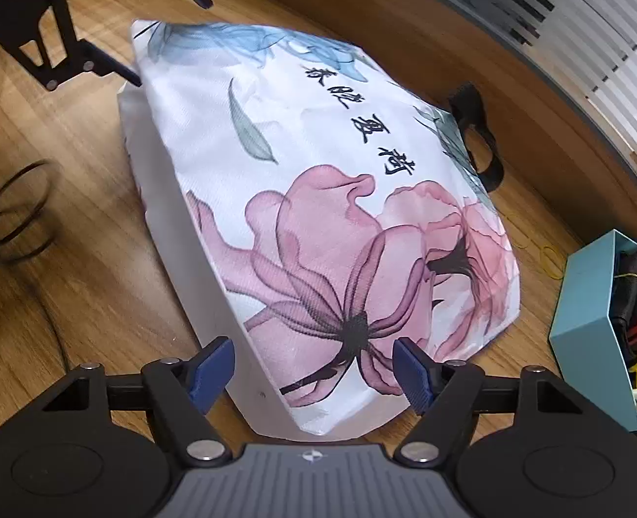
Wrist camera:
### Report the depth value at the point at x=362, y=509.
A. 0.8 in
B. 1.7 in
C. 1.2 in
B

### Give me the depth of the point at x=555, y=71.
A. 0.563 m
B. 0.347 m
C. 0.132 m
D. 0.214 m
B

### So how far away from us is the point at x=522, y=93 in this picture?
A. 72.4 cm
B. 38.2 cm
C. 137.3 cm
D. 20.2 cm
B

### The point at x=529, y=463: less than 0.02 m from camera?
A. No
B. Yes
A

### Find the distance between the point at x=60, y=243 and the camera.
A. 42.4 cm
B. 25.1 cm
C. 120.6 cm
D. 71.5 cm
B

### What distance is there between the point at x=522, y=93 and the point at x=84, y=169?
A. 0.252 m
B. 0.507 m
B

